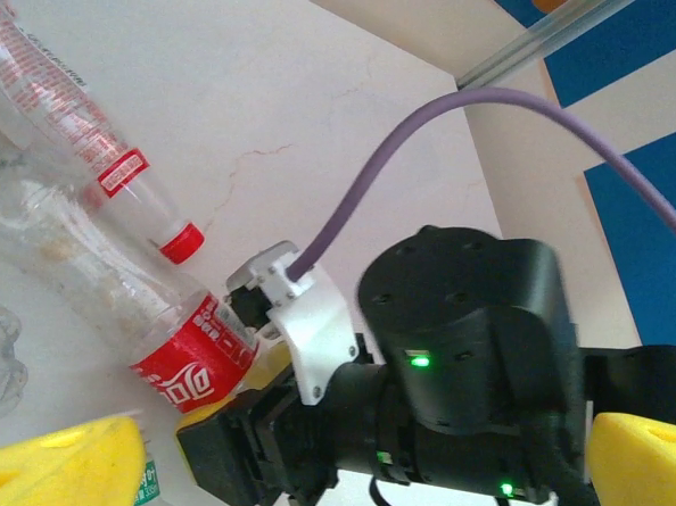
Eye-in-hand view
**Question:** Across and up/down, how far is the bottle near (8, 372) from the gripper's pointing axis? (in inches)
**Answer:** left: 7.4, down: 3.1

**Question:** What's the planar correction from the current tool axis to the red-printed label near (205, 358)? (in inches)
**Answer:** left: 3.4, down: 3.1

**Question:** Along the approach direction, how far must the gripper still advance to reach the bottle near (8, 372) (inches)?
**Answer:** 4.7

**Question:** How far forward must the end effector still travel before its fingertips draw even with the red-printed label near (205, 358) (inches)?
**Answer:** 5.2

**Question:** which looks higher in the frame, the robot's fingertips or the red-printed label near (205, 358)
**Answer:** the red-printed label near (205, 358)

